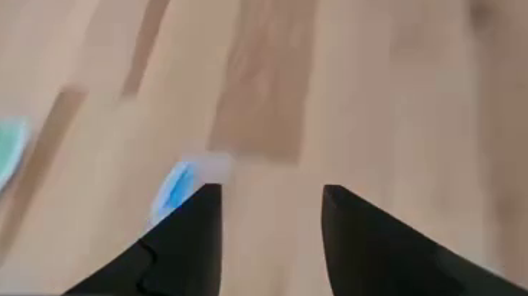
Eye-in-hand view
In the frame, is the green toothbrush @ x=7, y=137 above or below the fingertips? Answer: Above.
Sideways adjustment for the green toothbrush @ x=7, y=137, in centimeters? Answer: 11.7 cm left.
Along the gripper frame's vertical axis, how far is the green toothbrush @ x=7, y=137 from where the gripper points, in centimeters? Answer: 3.1 cm down.
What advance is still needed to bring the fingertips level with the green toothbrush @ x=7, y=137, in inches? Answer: 4.4 in.
